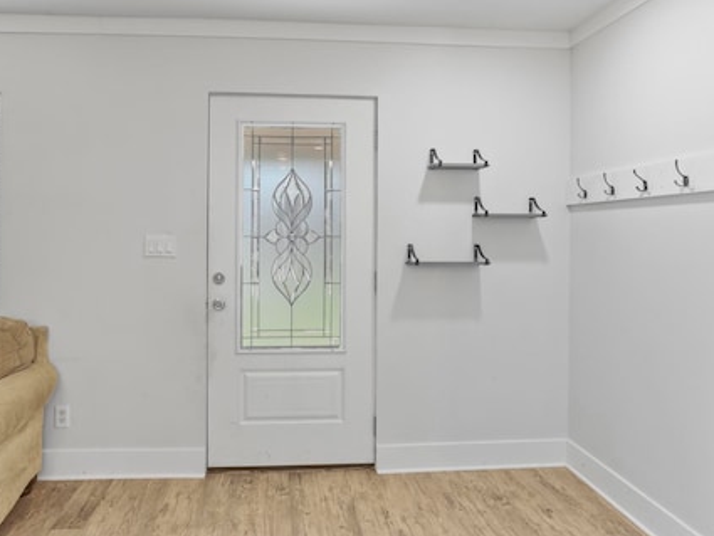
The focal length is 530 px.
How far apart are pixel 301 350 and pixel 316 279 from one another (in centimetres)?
39

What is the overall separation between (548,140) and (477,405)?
1530 mm

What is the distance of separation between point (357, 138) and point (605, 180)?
49.8 inches

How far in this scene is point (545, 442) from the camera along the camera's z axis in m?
3.08

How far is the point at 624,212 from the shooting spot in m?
2.61

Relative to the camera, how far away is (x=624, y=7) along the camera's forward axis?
256 cm

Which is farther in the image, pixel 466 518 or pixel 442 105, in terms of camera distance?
pixel 442 105

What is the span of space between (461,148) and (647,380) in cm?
144

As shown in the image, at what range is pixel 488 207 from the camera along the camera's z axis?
2975 mm

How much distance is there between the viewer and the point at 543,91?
3.01 m

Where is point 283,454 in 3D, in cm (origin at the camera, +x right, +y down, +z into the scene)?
(-41, 101, 286)

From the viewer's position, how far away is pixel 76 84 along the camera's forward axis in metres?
2.61

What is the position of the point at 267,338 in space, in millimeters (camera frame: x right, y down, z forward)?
(-493, 385, 2856)

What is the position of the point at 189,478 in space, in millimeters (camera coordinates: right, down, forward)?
(-889, 1105, 2736)

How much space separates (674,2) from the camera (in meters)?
2.29

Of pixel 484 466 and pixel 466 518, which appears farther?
pixel 484 466

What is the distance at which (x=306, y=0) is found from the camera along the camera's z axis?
2.49 metres

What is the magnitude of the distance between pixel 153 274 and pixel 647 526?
102 inches

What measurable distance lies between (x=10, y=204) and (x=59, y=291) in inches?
20.4

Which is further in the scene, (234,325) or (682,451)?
(234,325)

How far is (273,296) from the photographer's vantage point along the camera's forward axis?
286 cm
